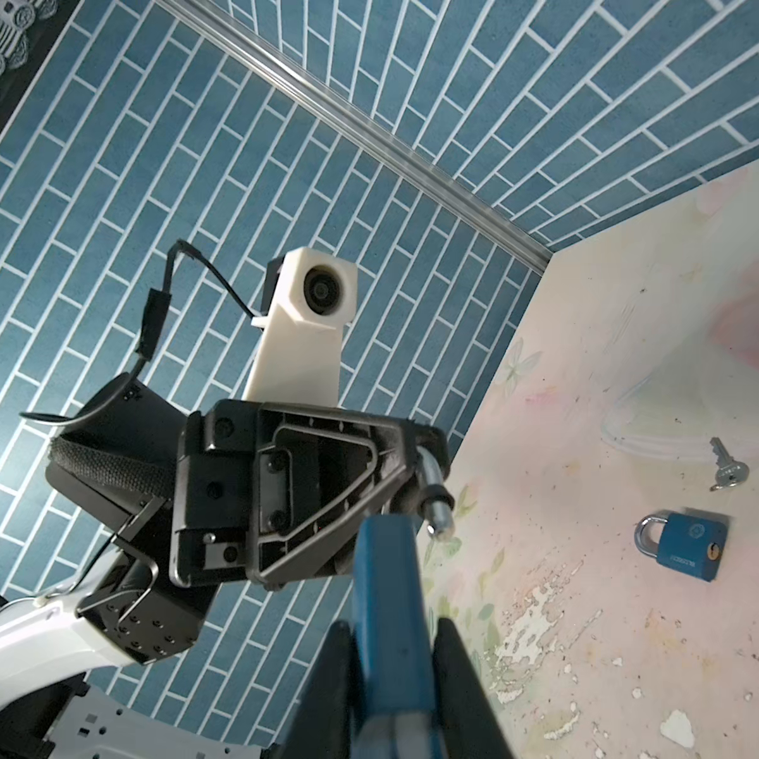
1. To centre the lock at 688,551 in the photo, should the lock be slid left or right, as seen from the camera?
Left.
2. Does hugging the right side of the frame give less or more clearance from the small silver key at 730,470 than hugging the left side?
Less.
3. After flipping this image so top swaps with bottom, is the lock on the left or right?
Right.
